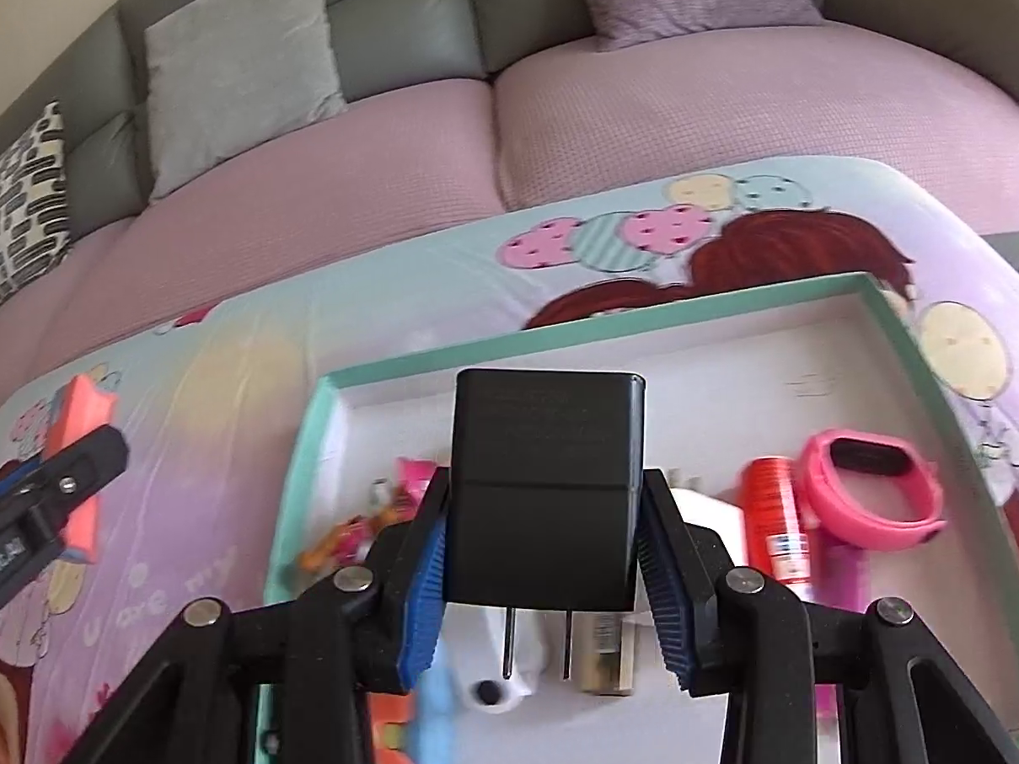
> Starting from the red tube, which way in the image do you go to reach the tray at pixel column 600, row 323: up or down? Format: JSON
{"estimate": "up"}
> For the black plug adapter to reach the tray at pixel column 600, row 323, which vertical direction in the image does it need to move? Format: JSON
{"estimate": "up"}
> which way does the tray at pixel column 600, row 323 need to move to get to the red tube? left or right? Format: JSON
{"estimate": "right"}
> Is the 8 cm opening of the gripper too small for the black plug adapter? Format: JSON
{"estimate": false}
